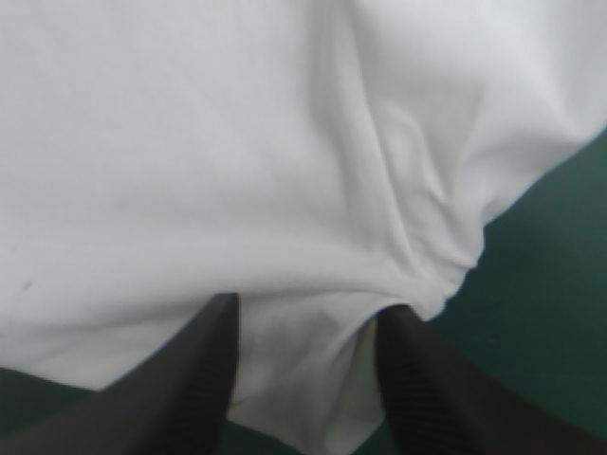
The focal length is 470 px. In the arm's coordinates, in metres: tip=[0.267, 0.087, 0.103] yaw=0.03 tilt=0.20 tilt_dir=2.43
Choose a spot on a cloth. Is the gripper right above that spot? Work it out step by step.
Cloth: pixel (308, 156)
Spot straight below the gripper: (317, 296)
Gap right in the image ≈ -0.004 m
Gap up in the image ≈ 0.042 m
Image right, in the arm's axes = (cos(yaw), sin(yaw)) = (cos(0.03), sin(0.03)) = (1.000, 0.030)
Image up, in the arm's axes = (-sin(yaw), cos(yaw)) = (-0.030, 1.000)
Move = gap right × image right + gap up × image up = -0.004 × (1.000, 0.030) + 0.042 × (-0.030, 1.000) = (-0.005, 0.042) m
Target = tip + move = (0.267, 0.087) + (-0.005, 0.042) = (0.262, 0.129) m
Length of the move = √((-0.005)² + 0.042²) = 0.042 m
Lined up (within 0.02 m)? 0.042 ≥ 0.02, so no
